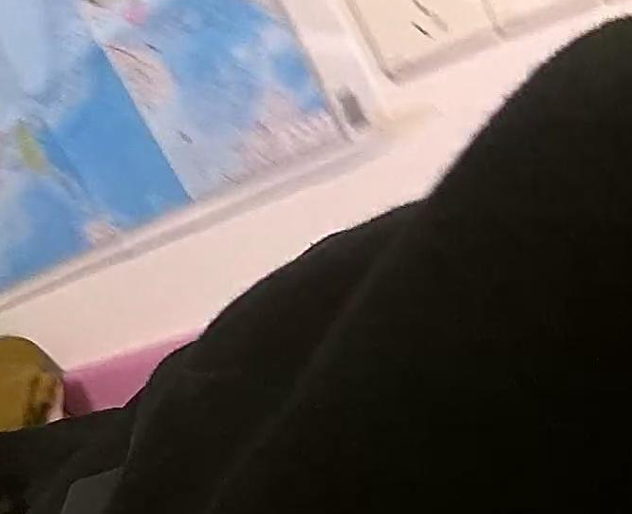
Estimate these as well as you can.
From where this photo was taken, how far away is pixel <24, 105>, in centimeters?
43.9

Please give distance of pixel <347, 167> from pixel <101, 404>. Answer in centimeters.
35.1

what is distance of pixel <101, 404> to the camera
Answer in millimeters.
565

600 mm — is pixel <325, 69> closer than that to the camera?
yes

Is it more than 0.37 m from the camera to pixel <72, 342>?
yes

